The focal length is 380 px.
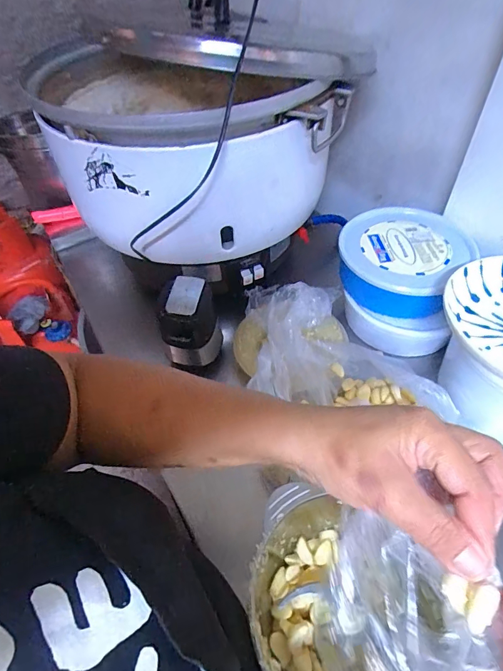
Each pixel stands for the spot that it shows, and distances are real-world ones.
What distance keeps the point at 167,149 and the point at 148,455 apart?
372 mm

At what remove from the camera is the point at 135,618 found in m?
0.18

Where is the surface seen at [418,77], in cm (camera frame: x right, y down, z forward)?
(27.4, -42.3, 62.7)

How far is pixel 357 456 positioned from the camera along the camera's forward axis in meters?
0.21

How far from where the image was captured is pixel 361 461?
20.9cm

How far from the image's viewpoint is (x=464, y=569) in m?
0.19

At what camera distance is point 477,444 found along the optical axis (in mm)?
229

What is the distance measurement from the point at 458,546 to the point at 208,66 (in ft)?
1.78

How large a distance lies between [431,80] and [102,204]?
21.93 inches

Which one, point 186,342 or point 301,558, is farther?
point 186,342

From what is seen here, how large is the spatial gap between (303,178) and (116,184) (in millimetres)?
264

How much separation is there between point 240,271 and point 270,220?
0.394ft

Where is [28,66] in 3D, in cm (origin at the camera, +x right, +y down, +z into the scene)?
(-44.1, -53.1, 75.6)

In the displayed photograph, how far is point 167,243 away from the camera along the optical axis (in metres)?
0.58

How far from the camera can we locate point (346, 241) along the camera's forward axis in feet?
2.02

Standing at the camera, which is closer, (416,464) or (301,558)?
(416,464)

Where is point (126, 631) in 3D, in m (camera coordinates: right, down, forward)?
(-0.058, 0.138, 0.179)

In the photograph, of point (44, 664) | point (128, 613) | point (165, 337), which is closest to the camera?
point (44, 664)

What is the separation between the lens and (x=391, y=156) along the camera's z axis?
0.75m

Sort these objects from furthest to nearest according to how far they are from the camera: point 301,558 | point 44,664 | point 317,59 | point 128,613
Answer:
point 317,59 → point 301,558 → point 128,613 → point 44,664

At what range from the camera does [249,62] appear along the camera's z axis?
449mm

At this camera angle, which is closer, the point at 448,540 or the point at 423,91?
the point at 448,540

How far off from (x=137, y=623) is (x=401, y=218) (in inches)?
25.84
